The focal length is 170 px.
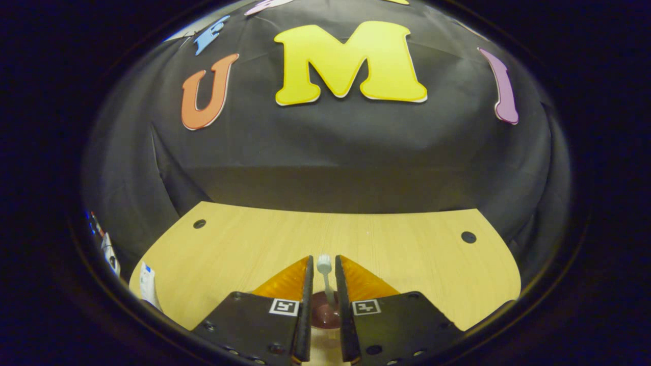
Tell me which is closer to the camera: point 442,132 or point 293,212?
point 442,132

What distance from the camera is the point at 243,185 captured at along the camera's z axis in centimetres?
47.3

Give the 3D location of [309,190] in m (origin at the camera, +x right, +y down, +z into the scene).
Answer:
(-0.043, 0.021, 0.444)

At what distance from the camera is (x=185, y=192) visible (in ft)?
1.57

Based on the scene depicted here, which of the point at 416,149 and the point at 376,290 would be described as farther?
the point at 416,149

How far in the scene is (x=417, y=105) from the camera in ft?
0.95

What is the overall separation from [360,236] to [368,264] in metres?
0.09

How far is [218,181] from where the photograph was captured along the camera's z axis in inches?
18.80

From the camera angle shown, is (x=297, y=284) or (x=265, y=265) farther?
(x=265, y=265)

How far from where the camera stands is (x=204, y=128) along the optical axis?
393mm

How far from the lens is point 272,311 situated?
54 millimetres

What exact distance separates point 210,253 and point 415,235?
1.650 ft

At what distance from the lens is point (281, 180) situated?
1.437ft

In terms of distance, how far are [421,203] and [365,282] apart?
16.13 inches

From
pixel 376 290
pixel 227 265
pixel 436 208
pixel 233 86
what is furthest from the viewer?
pixel 436 208

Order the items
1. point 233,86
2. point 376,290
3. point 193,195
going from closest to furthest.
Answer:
point 376,290
point 233,86
point 193,195

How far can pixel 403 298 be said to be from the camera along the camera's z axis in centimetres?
6.2

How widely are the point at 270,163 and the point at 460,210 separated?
59.8cm

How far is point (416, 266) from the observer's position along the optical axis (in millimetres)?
245

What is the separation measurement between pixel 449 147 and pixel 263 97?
0.46 metres

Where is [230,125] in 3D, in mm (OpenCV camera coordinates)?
(-256, -186, 381)

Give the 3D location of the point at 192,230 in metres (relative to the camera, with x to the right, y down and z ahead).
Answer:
(-0.429, 0.158, 0.395)

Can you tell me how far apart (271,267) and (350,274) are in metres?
0.24
